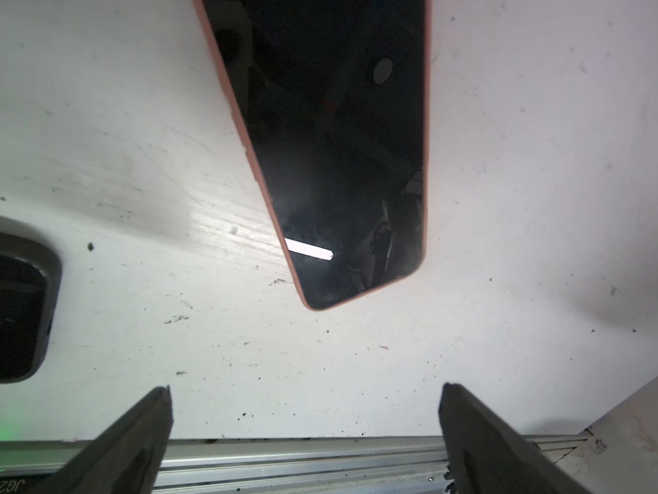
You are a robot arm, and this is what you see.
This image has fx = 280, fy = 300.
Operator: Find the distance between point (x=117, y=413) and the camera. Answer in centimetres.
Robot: The depth is 16.3 centimetres.
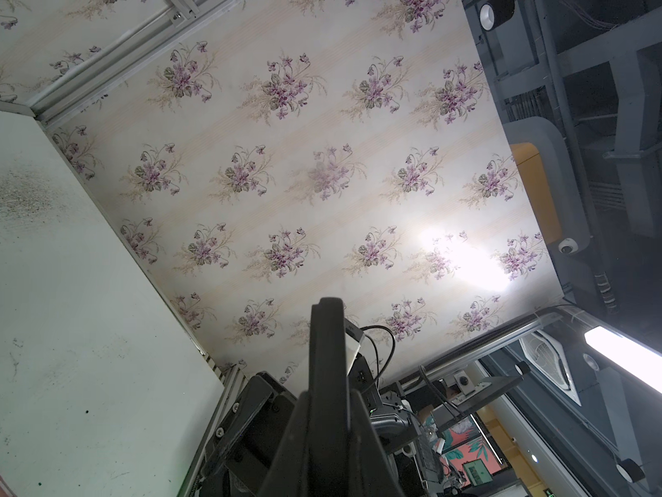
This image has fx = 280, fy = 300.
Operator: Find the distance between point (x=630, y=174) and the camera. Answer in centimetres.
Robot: The depth is 182.3 centimetres.
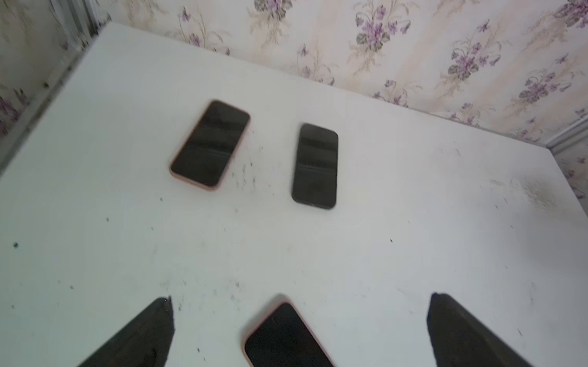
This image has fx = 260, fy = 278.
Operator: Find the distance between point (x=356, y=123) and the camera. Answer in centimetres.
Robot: The depth is 54.0 centimetres.
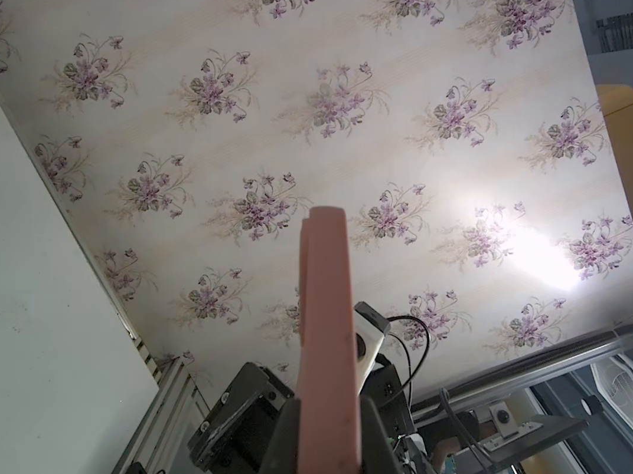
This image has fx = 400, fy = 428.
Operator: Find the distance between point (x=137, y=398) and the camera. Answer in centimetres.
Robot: The depth is 71.4 centimetres.
